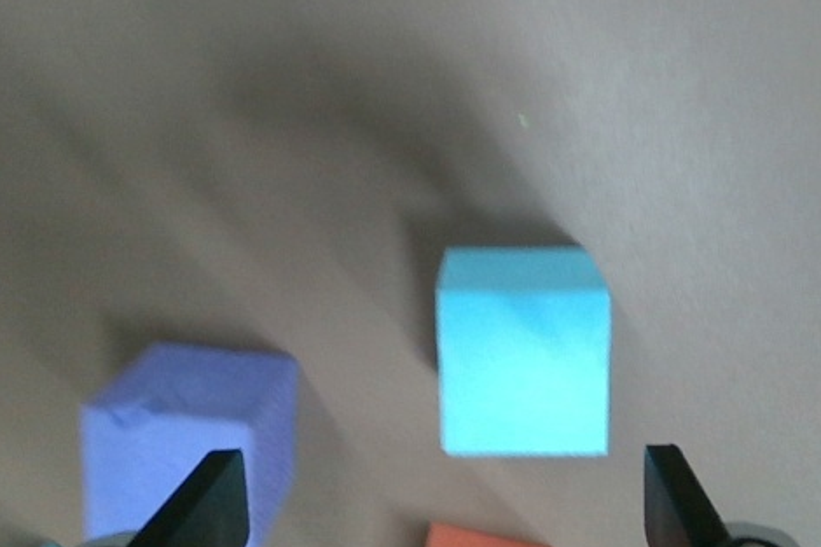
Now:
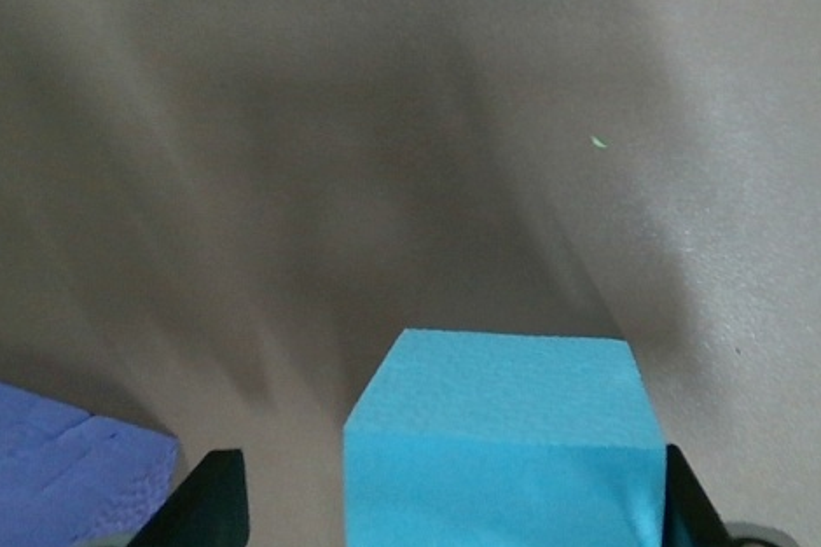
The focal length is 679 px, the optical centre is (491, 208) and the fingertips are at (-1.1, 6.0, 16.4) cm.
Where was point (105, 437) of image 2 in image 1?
[250, 365]
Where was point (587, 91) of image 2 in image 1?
[511, 93]
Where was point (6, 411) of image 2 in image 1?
[184, 358]
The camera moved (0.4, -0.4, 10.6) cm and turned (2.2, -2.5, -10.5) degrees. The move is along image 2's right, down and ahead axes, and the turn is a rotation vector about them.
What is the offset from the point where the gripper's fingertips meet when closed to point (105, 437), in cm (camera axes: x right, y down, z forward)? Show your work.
In image 1: (250, 365)
Lens distortion: small
With the camera's turn undone = (250, 365) rotated by (-2.2, 2.5, 10.5) degrees = (254, 346)
Disparity in x = 254 - 105 = 149 px
Pixels from centre = 254 - 491 = -237 px
Depth = (focal length * move right - pixels from centre * move ahead) / disparity = (679 * 0.4 - (-237) * 10.6) / 149 = (271.6 - (-2512.2)) / 149 = 2783.8 / 149 = 18.7 cm
Right of the camera: about -10.8 cm
Down from the camera: about 6.4 cm
From the fingertips = (right, down, depth) - fingertips = (-10.8, 6.4, 18.7) - (-1.1, 6.0, 16.4) = (-9.7, 0.4, 2.3) cm
Between the fingers? no
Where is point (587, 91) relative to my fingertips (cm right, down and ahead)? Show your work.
In image 1: (511, 93)
Lens distortion: small
With the camera's turn undone = (511, 93) rotated by (-2.2, 2.5, 10.5) degrees = (559, 127)
Disparity in y = 127 - 91 = 36 px
Pixels from centre = 127 - 208 = -81 px
Depth = (focal length * move down - pixels from centre * move ahead) / disparity = (679 * (-0.4) - (-81) * 10.6) / 36 = (-271.6 - (-858.6)) / 36 = 587 / 36 = 16.3 cm
Right of the camera = (x - centre x) * depth / focal length = (587 - 491) * 16.3 / 679 = 2.3 cm
Down from the camera = (y - centre y) * depth / focal length = (91 - 208) * 16.3 / 679 = -2.8 cm
From the fingertips = (right, down, depth) - fingertips = (2.3, -2.8, 16.3) - (-1.1, 6.0, 16.4) = (3.4, -8.8, -0.1) cm
Between the fingers? no
